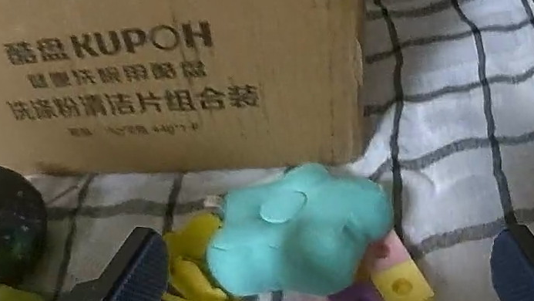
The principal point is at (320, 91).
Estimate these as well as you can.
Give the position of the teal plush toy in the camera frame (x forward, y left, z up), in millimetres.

[172, 9, -47]

